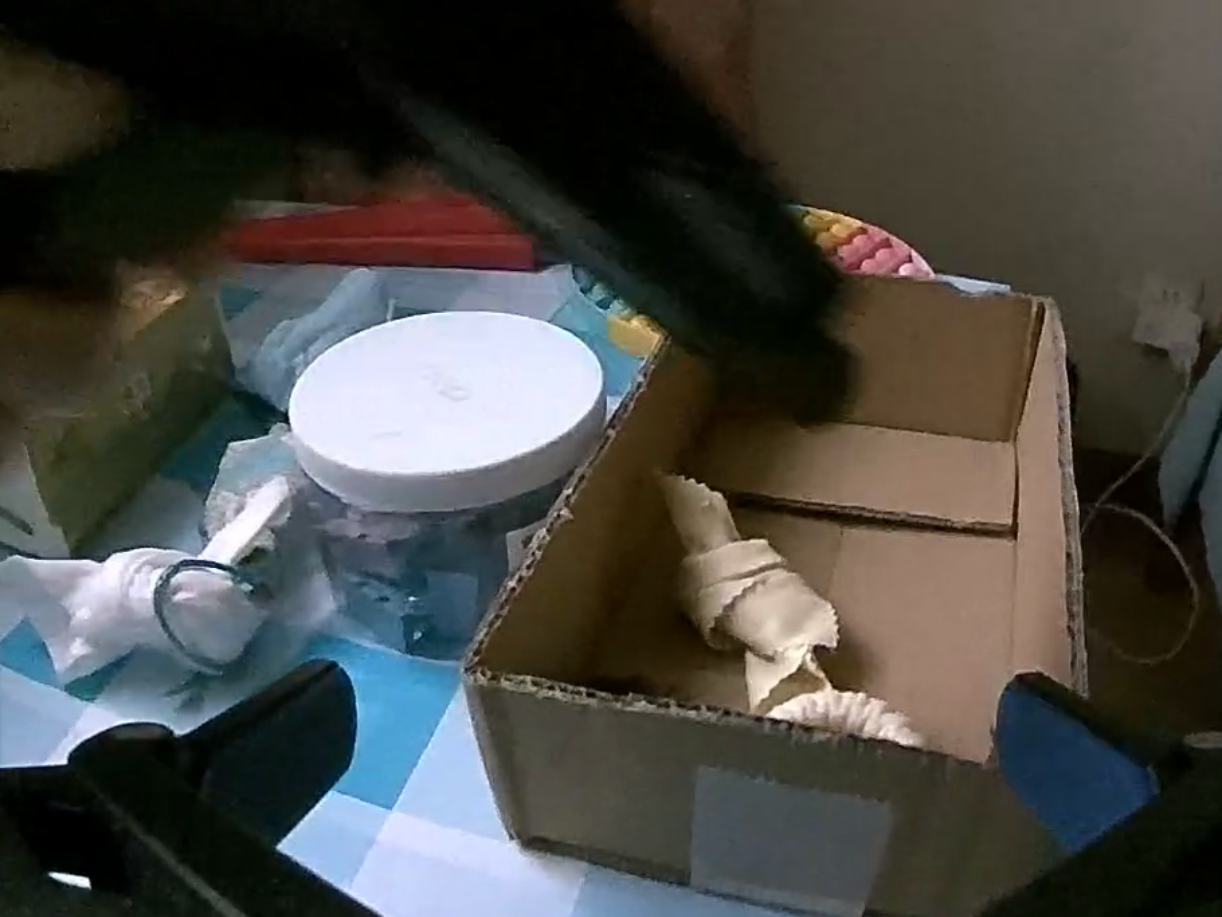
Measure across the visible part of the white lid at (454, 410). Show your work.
Physical span ~ 9.2 cm
Edge pixels: (290, 422), (602, 400)
Span in the image = sqrt((602 - 290)**2 + (422 - 400)**2) = 313 px
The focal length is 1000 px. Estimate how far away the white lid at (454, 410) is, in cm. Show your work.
Depth = focal length * physical span / span in the image = 1000 * 9.2 / 313 = 29.4 cm
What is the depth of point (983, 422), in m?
0.385
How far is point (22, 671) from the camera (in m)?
0.271
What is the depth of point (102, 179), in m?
0.085
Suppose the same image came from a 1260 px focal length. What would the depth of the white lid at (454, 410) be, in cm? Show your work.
Depth = focal length * physical span / span in the image = 1260 * 9.2 / 313 = 37.0 cm
